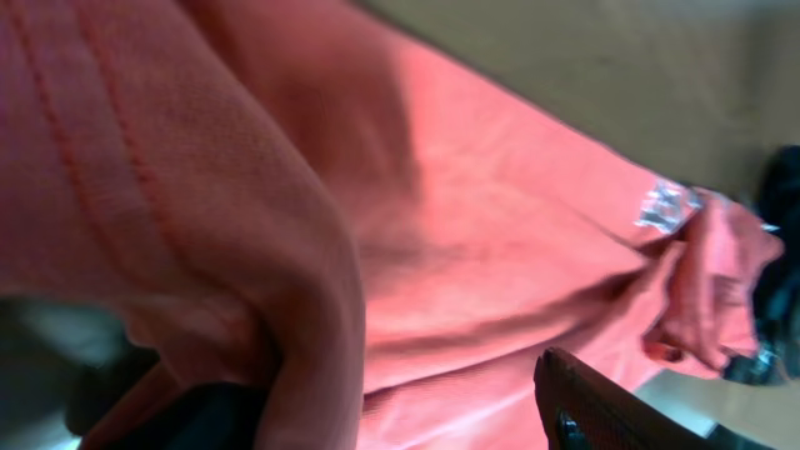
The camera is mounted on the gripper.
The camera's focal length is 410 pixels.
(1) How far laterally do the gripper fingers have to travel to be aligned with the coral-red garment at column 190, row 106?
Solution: 38 mm to the left, roughly.
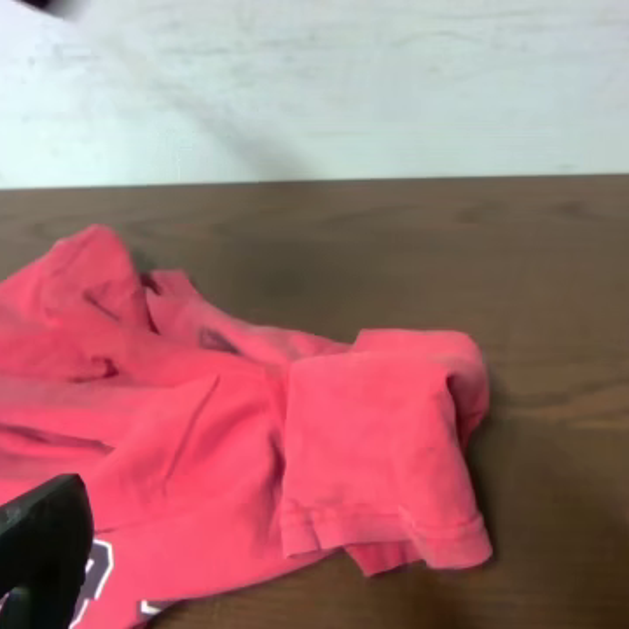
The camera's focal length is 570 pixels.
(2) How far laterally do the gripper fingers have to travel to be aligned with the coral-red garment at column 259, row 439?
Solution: 52 mm to the left, roughly.
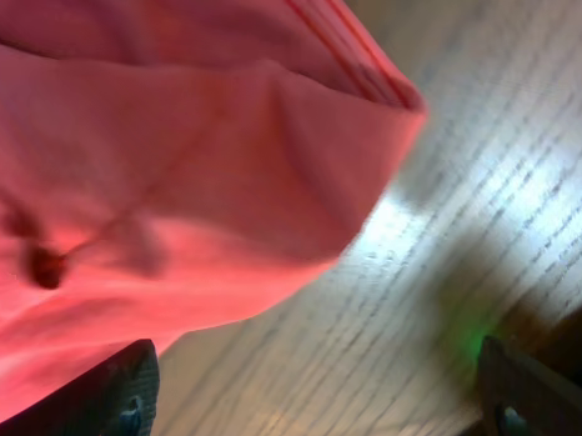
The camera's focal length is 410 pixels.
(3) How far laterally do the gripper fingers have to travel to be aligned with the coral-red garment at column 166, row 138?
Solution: 43 mm to the left, roughly.
